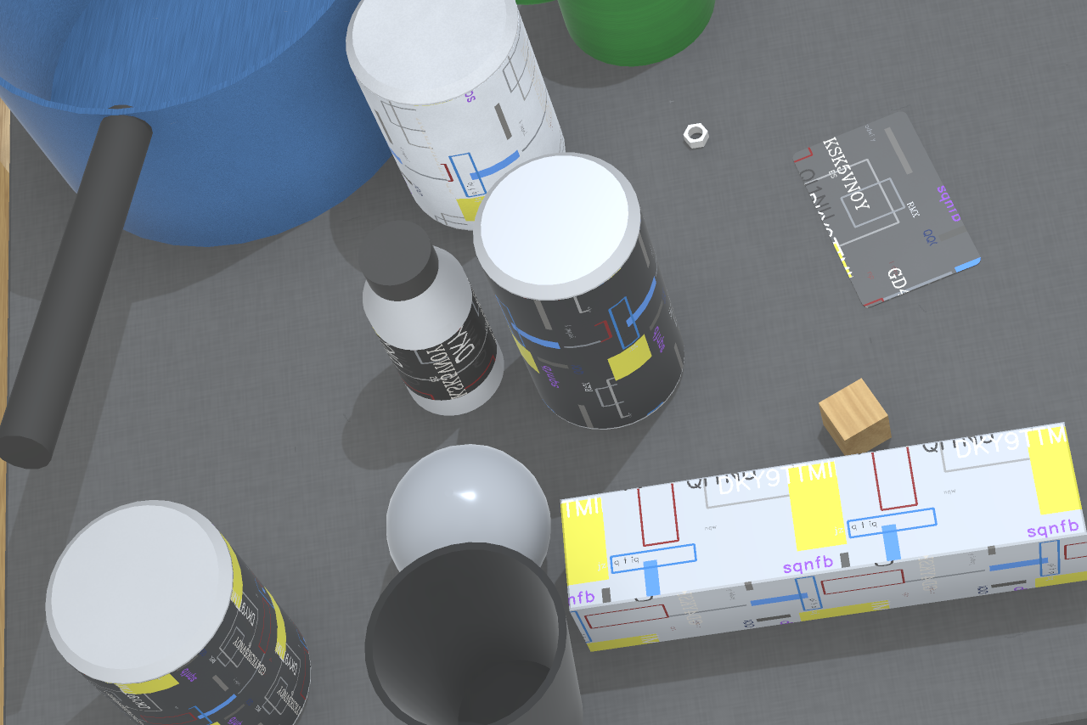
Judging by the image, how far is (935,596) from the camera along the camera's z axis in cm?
90.9

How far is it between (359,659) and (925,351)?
268 mm

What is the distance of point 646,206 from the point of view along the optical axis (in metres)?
1.028

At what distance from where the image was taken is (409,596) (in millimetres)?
873

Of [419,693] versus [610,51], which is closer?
[419,693]

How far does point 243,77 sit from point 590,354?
0.621 feet

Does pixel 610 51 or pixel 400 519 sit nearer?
pixel 400 519

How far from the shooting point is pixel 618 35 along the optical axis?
41.09 inches

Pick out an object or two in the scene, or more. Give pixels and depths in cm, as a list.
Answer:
- bottle [429,320]: 93.2 cm
- card [886,210]: 100.1 cm

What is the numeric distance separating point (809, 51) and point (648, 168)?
92 millimetres

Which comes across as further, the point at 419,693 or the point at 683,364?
the point at 683,364

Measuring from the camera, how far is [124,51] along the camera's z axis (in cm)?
112.5

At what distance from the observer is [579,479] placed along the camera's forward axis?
0.972 metres

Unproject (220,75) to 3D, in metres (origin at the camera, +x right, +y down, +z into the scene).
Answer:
(-0.155, -0.138, 1.106)

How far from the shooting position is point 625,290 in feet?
2.926

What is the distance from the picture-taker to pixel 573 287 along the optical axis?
0.875 metres

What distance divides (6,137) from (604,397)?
4.970ft

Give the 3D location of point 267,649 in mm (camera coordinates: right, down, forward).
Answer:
(-107, 112, 900)
